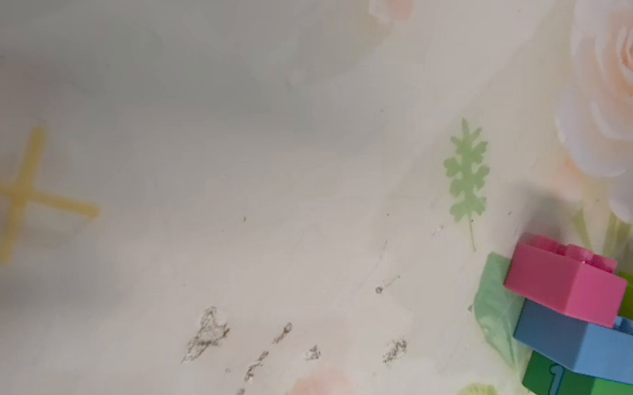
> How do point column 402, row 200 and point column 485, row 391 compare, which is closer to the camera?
point column 402, row 200
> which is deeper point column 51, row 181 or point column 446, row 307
point column 446, row 307
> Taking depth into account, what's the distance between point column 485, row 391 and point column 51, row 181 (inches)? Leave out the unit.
6.9
